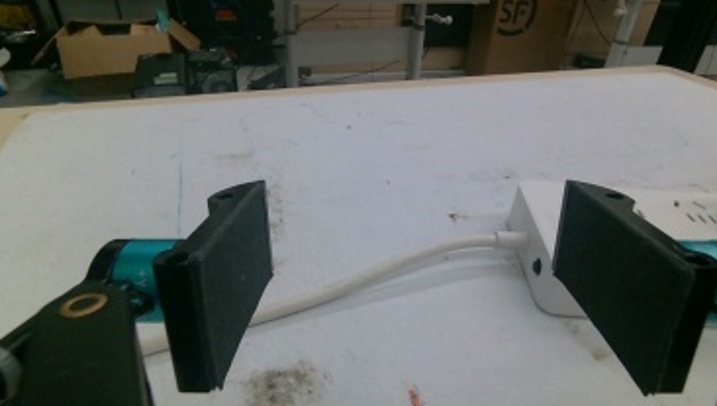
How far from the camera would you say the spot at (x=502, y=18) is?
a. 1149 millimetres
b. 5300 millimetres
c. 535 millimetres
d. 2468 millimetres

d

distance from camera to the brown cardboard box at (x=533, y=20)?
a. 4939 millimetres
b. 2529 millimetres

b

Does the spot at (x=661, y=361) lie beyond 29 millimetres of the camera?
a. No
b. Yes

b

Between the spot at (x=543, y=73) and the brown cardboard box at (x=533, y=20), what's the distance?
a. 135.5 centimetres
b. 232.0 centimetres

b

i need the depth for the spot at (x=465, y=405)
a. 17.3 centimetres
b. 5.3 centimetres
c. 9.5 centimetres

a

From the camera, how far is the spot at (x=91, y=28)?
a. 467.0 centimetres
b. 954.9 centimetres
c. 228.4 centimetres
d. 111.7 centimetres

c

